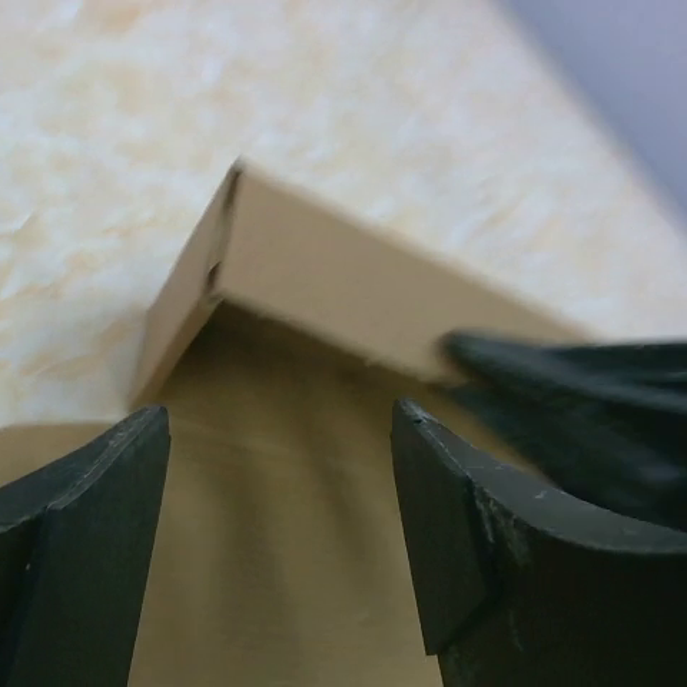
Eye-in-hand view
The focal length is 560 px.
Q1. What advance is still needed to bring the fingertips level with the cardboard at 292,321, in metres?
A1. 0.019 metres

